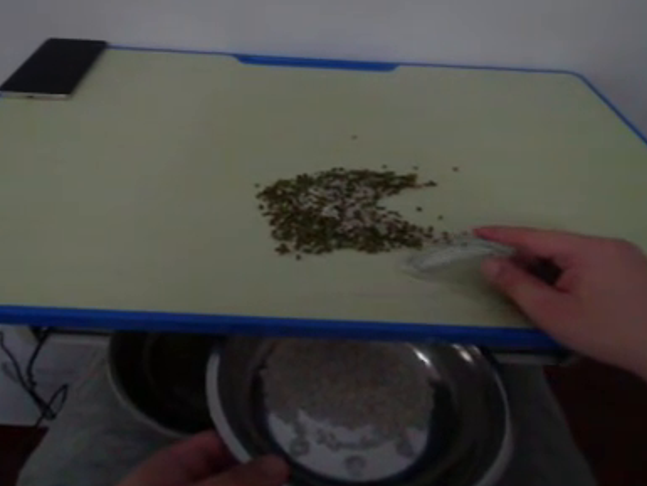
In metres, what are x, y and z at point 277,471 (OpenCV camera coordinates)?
(-0.023, 0.141, 0.286)

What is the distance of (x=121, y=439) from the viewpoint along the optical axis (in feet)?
1.37

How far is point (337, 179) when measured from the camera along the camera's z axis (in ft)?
1.42

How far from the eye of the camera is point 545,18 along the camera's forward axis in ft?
1.92

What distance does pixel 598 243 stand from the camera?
31.4cm

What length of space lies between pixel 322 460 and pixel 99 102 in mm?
426

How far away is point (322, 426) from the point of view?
0.37m

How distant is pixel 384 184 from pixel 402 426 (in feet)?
0.73

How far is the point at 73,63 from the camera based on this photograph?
1.685 feet

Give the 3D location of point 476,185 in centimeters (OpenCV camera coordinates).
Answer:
(12.7, -6.5, 45.5)

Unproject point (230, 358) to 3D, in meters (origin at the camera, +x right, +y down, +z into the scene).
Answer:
(-0.059, 0.093, 0.354)

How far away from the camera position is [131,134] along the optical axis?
1.483ft

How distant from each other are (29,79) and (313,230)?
367 millimetres

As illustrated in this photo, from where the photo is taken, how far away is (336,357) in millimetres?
402

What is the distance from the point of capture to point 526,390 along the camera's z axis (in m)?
0.49

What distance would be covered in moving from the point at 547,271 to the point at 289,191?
0.19m
